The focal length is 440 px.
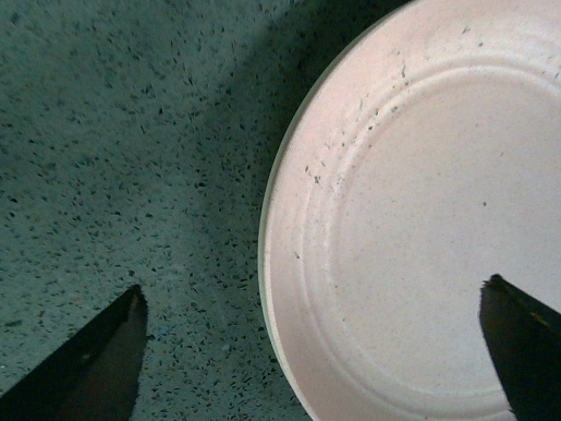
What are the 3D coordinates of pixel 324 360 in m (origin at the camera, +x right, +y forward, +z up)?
(0.019, 0.194, -0.066)

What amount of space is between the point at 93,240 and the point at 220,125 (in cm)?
7.2

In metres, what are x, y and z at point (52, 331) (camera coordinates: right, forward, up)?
(-0.096, 0.180, -0.051)

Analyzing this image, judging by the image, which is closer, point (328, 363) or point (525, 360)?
point (525, 360)

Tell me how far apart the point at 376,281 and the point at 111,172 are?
0.417 feet

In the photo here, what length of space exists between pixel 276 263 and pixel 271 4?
0.11m

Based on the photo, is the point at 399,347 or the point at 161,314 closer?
the point at 161,314

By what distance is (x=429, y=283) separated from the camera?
210 mm

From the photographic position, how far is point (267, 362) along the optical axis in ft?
0.66

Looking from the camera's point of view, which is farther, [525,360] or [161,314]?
[161,314]

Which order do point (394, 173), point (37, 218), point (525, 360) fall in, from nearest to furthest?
point (525, 360) < point (37, 218) < point (394, 173)

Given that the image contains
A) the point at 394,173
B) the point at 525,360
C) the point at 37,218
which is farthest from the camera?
the point at 394,173

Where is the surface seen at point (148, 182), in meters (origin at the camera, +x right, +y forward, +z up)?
(-0.056, 0.183, 0.012)

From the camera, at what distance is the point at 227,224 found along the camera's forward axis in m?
0.19

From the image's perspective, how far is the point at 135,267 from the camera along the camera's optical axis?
0.18 metres

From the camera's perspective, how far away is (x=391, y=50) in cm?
17.8

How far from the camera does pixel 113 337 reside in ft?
0.27

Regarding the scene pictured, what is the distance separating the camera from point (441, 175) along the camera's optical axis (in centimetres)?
20.5

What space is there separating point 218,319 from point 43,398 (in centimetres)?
13.3

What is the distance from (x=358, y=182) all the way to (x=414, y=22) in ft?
0.23

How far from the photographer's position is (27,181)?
0.17 meters

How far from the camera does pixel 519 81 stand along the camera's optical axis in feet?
0.68
